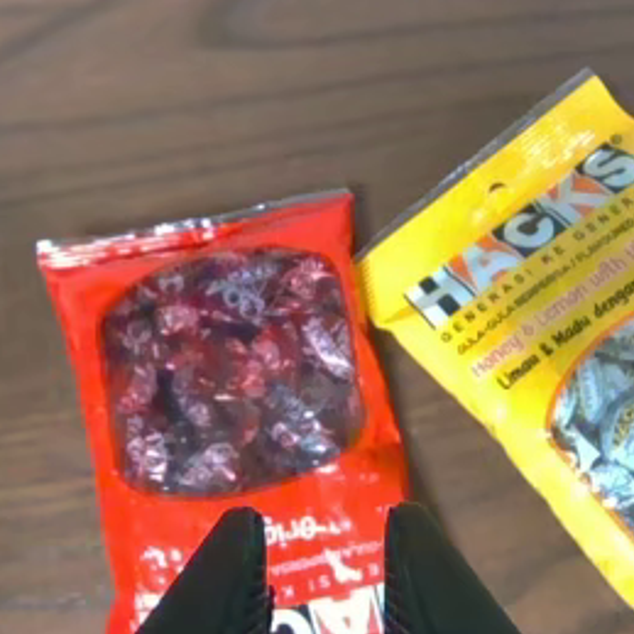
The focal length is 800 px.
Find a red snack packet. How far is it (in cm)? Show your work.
Position in the image: (231, 387)
Edges: (102, 496), (399, 448)
Apparent size = √((399 - 102)² + (496 - 448)²) = 301 px
Actual size ≈ 9.3 cm
Depth = focal length · actual size / apparent size = 800 · 9.3 / 301 = 24.7 cm
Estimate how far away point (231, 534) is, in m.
0.083
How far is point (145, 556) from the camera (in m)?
0.234
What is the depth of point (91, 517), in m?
0.267
